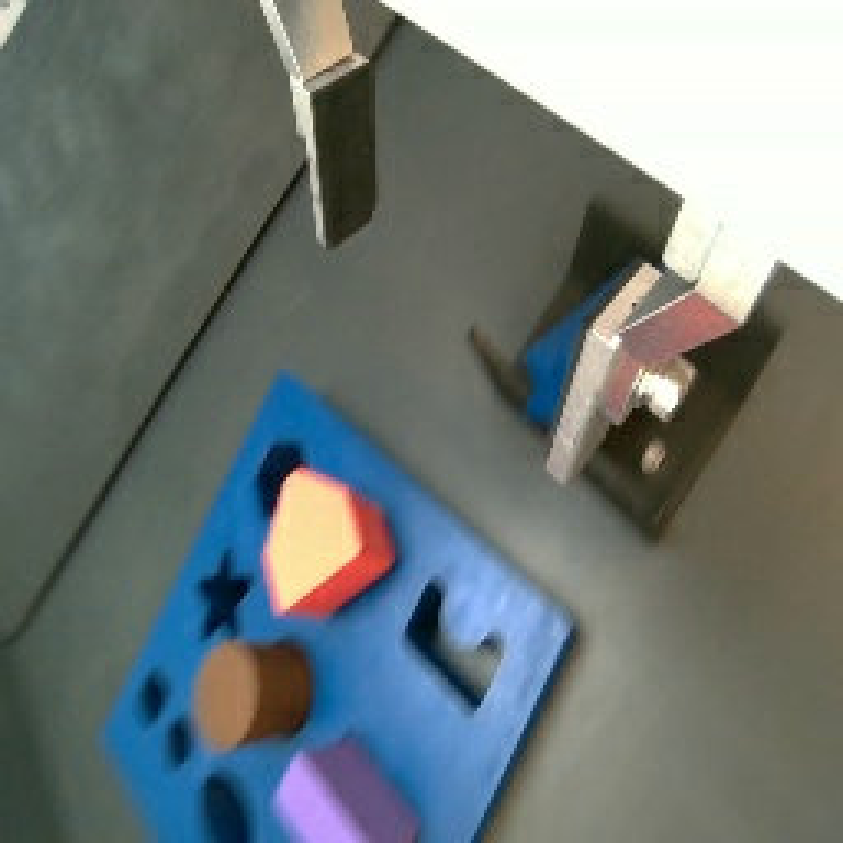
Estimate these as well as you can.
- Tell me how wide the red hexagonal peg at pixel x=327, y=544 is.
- The span of the red hexagonal peg at pixel x=327, y=544 from edge to edge is 6.5 cm.
